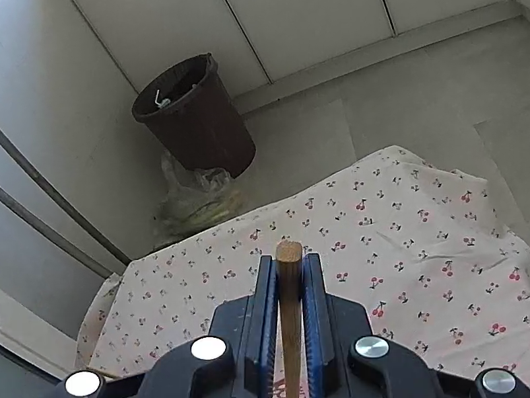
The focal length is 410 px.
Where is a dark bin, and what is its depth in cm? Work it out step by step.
Pixel: (203, 131)
Edges: (160, 141), (234, 106)
Apparent size = sqrt((234 - 160)**2 + (141 - 106)**2) = 82 px
Actual size ~ 21.1 cm
Depth = focal length * actual size / apparent size = 410 * 21.1 / 82 = 105.5 cm
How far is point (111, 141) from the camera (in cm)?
101.8
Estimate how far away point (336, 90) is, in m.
1.212
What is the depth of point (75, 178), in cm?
84.5
